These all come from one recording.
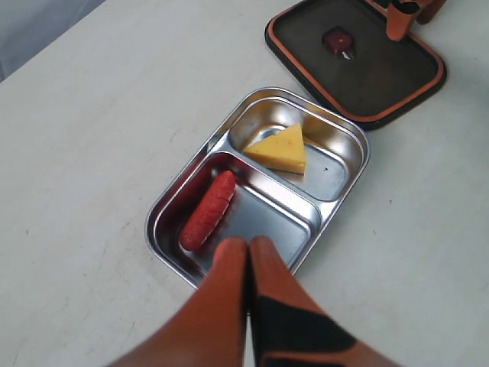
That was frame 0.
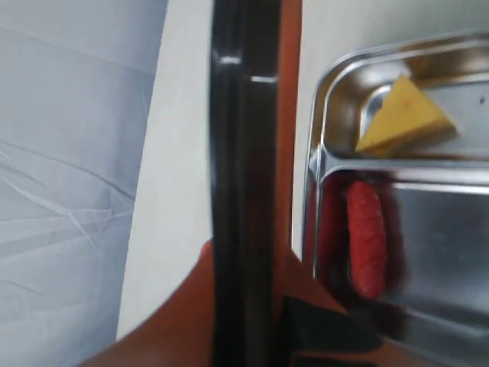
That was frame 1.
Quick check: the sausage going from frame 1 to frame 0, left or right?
left
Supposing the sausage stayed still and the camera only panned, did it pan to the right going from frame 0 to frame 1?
no
